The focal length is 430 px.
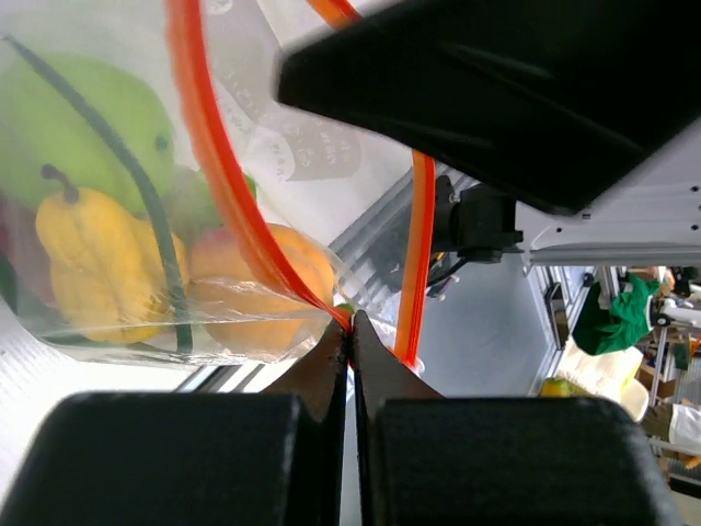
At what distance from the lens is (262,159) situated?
0.396m

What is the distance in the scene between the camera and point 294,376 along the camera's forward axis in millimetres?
89

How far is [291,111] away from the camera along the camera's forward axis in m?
0.422

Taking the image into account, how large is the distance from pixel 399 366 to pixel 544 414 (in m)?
0.063

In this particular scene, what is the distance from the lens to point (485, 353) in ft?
2.343

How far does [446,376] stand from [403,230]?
23.2 centimetres

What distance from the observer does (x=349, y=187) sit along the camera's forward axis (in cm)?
48.4

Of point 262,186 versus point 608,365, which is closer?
point 262,186

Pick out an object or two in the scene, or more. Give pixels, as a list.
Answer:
- red-orange zipper (209, 164)
- strip (343, 320)

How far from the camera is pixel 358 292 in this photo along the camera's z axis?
1.621 ft

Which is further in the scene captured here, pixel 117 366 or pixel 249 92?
pixel 249 92

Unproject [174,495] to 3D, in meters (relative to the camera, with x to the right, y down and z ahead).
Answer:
(-0.013, 0.016, 0.030)

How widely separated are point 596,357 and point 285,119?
6.118ft

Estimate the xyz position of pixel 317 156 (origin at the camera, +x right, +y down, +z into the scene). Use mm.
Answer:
(-39, -115, 448)

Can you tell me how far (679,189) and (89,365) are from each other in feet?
1.681

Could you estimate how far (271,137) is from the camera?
0.401 metres

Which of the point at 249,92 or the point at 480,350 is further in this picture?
the point at 480,350

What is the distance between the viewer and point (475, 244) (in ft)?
1.545
